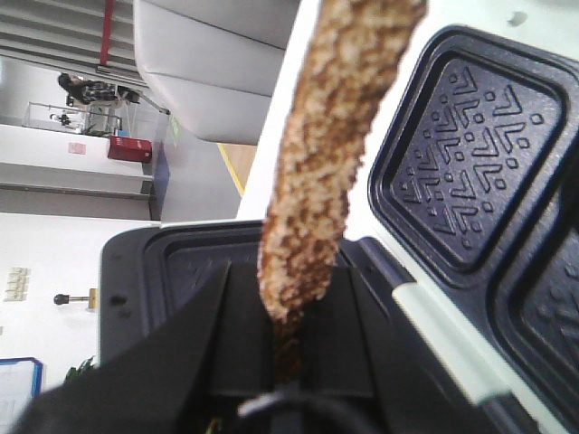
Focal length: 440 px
* **front-most of the spot at (316,238), the spot at (47,398):** The spot at (47,398)
* **front-most of the spot at (545,300), the spot at (367,83):** The spot at (367,83)
* **front-most of the spot at (496,219), the spot at (269,251):** The spot at (269,251)
